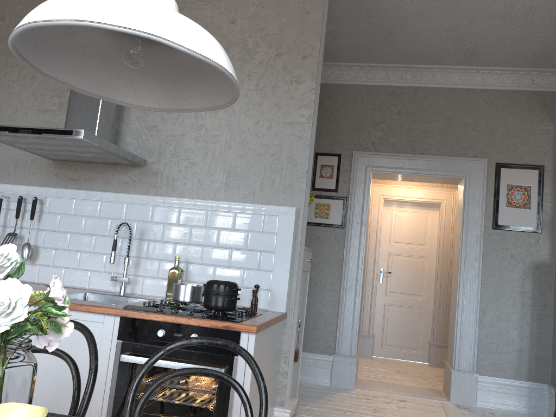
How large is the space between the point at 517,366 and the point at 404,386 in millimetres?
1130

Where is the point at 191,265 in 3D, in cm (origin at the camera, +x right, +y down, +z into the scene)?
(-69, 37, 311)

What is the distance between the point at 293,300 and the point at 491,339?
2.58 metres

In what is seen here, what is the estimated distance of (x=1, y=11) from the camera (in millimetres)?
3652

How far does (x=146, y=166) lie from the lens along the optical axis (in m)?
3.29

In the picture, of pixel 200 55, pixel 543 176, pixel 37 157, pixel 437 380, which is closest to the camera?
pixel 200 55

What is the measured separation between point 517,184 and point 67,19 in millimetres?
4811

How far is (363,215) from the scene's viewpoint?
497cm

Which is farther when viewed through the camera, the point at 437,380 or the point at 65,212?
the point at 437,380

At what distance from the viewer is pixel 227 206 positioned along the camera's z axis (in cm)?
312

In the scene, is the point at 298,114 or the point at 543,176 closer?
the point at 298,114

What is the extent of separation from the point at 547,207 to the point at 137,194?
3826 millimetres

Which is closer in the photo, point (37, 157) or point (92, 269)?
point (92, 269)

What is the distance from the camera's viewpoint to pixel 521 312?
4.63 meters

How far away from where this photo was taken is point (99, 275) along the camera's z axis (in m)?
3.20

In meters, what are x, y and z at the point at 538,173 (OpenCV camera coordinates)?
(2.37, -0.35, 4.76)

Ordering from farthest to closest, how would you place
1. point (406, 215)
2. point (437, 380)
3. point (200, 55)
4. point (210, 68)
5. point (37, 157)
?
1. point (406, 215)
2. point (437, 380)
3. point (37, 157)
4. point (210, 68)
5. point (200, 55)

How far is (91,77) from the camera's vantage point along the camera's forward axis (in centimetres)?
96

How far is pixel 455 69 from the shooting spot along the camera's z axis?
491 cm

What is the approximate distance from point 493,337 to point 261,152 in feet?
9.97

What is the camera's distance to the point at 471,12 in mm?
3864

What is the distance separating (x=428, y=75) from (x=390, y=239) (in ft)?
8.48

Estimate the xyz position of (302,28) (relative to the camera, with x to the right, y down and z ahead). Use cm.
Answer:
(2, -122, 325)
